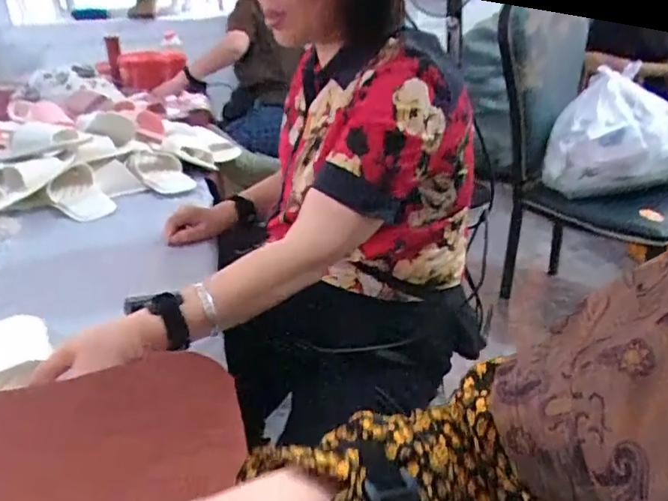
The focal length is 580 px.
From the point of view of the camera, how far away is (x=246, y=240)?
1132 millimetres

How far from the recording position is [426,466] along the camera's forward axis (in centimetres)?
30.5

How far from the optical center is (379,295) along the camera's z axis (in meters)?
0.857

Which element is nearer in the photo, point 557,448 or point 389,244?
point 557,448

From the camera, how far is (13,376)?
1.850ft

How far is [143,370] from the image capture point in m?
0.489

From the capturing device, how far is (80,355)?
567 millimetres

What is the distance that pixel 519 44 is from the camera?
1.533 meters

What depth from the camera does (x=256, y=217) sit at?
1118mm

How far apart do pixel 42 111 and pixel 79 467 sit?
4.702ft

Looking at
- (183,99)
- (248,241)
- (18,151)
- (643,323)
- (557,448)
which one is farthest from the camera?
(183,99)

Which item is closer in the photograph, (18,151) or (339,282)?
(339,282)

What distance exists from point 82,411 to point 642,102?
159.8cm

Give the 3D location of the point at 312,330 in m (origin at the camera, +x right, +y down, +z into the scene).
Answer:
(-0.032, 0.117, 0.853)

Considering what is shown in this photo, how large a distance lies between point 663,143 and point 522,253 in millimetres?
861

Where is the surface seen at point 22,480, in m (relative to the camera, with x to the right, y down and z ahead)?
(-0.259, 0.191, 0.486)

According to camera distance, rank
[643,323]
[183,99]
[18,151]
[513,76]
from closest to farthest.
[643,323], [18,151], [513,76], [183,99]

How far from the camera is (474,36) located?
2.280 metres

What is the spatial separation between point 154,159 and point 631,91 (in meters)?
1.307

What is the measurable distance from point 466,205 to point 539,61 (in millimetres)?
963

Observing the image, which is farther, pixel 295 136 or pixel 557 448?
pixel 295 136

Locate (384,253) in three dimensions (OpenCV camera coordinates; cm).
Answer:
(7.3, 0.5, 82.5)

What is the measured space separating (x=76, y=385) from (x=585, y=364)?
40.0 cm
